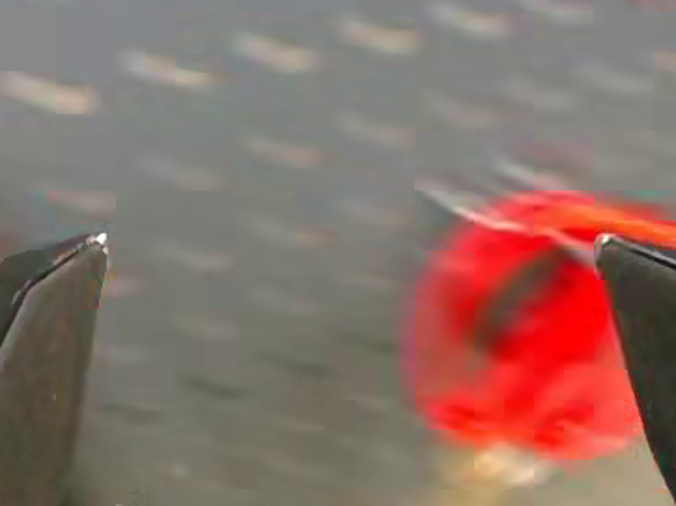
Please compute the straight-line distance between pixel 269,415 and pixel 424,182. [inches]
That's roughly 3.2 in.
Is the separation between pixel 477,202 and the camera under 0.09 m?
No
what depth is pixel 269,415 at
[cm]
About 21.4 cm.
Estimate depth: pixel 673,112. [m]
About 0.207 m from the camera.
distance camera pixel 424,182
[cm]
It's about 18.7 cm away.
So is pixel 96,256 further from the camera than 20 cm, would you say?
No
